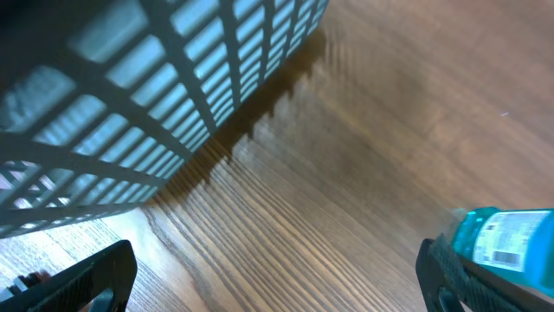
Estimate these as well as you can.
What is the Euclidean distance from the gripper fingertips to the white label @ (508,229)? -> Approximately 26.2 centimeters.
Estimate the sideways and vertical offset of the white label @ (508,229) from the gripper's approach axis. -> Right by 20.8 centimeters, then down by 9.6 centimeters.
